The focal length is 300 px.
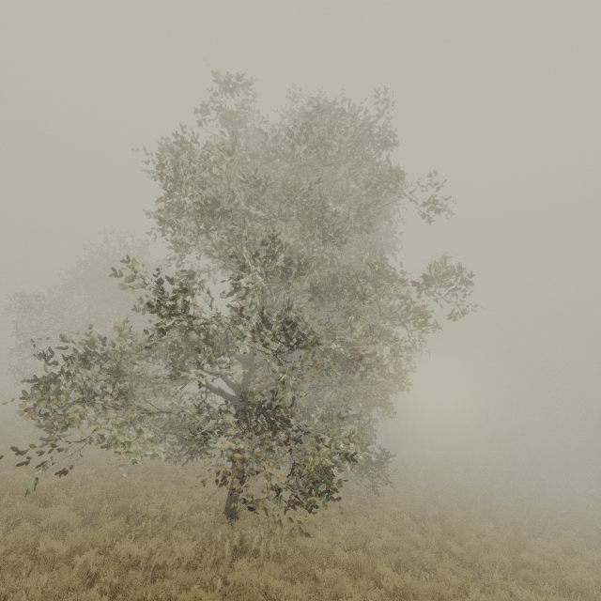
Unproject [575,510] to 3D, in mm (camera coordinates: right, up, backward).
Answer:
(19324, -14765, -21141)

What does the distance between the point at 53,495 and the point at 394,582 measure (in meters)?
9.84

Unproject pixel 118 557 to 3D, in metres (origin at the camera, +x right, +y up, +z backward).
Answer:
(-3.72, -5.25, -6.14)

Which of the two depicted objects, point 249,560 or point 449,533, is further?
point 449,533

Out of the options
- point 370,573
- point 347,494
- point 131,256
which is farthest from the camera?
point 131,256

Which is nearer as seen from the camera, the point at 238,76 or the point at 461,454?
the point at 238,76

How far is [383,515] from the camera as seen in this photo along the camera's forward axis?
43.3 feet

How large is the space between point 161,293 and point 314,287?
169 inches

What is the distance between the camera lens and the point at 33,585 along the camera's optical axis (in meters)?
5.03

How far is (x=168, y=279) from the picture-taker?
6070 millimetres

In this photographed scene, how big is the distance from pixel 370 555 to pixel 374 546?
0.89 feet

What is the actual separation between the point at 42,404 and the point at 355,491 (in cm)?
1479

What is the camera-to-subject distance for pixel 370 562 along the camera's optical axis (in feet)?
25.9

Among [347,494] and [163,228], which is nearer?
[163,228]

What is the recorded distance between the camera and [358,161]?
32.7ft

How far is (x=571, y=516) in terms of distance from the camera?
19828 mm

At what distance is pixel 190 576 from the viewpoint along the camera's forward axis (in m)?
5.86

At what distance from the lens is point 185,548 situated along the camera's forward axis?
6605mm

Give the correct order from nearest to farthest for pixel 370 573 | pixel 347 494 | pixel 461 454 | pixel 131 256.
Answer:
1. pixel 370 573
2. pixel 347 494
3. pixel 131 256
4. pixel 461 454

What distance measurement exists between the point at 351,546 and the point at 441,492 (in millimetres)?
16608

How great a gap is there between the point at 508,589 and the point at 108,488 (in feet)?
40.6
